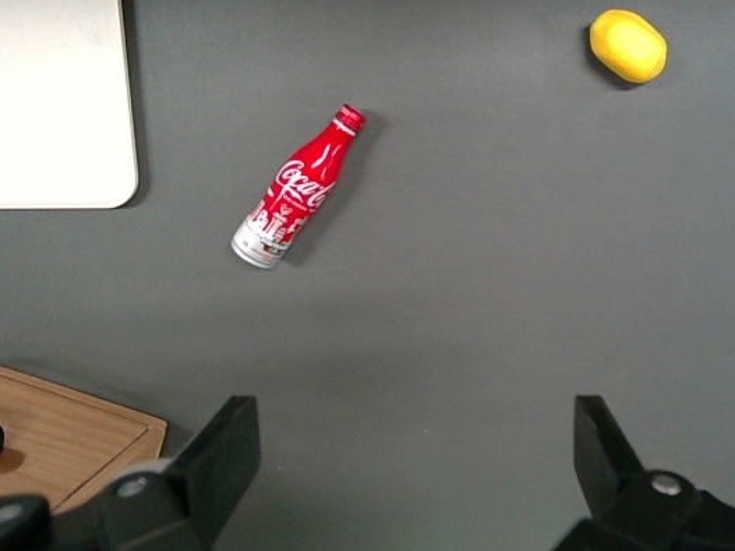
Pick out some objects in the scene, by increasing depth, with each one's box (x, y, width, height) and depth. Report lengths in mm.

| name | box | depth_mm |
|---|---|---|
| yellow lemon | [590, 10, 77, 74] | 517 |
| red Coca-Cola bottle | [232, 105, 133, 164] | 545 |

